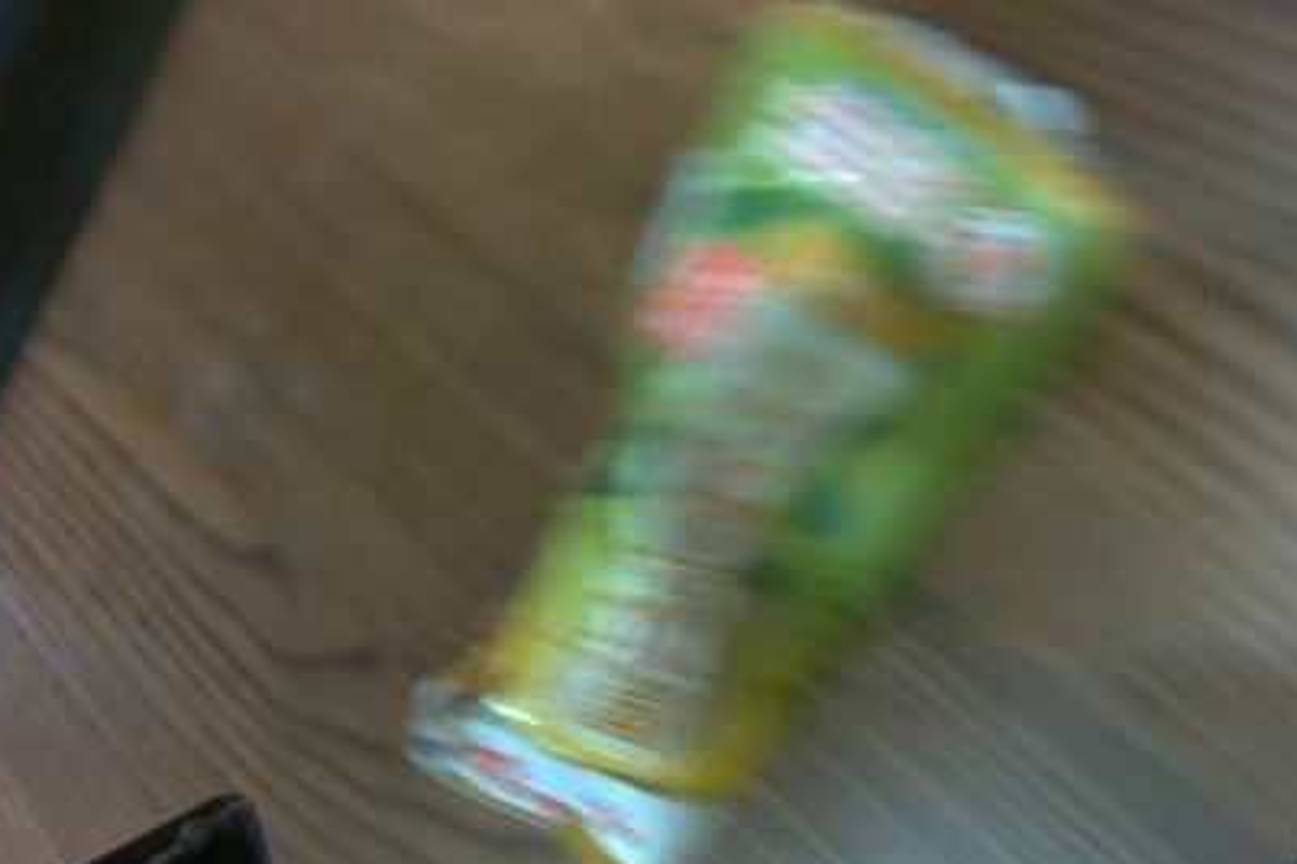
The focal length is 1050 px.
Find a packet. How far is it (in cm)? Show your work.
Position in the image: (887, 247)
Edge pixels: (562, 834), (987, 59)
Span in the image = sqrt((987 - 562)^2 + (834 - 59)^2) = 884 px
Physical span ≈ 12.6 cm
Distance from the camera = focal length * physical span / span in the image = 1050 * 12.6 / 884 = 15.0 cm
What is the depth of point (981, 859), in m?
0.181
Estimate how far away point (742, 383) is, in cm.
14.1
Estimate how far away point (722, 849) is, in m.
0.201
